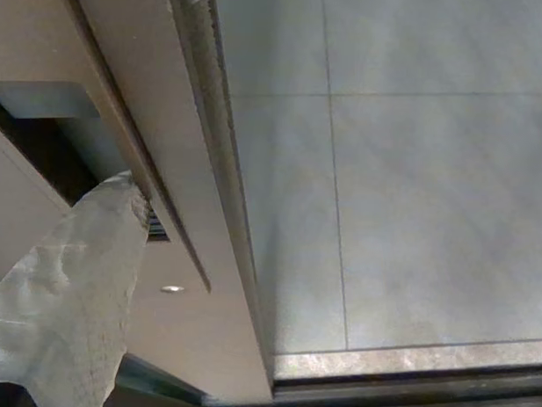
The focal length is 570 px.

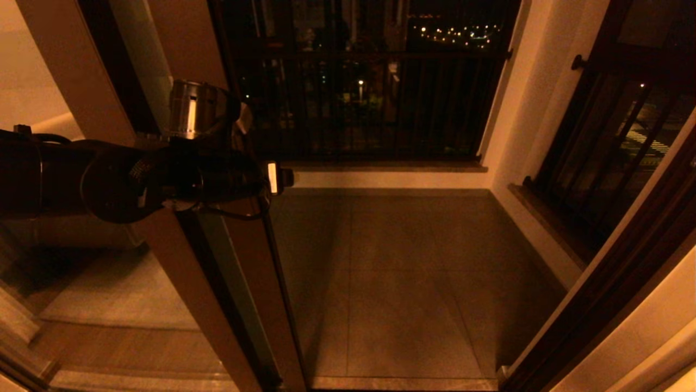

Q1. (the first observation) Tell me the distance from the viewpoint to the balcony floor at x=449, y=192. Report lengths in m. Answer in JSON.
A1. {"result_m": 1.25}

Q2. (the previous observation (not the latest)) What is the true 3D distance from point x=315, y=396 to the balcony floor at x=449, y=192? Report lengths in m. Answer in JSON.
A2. {"result_m": 0.53}

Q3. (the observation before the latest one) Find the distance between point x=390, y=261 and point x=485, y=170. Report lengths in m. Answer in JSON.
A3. {"result_m": 0.31}

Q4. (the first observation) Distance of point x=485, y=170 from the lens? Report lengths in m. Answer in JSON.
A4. {"result_m": 1.27}

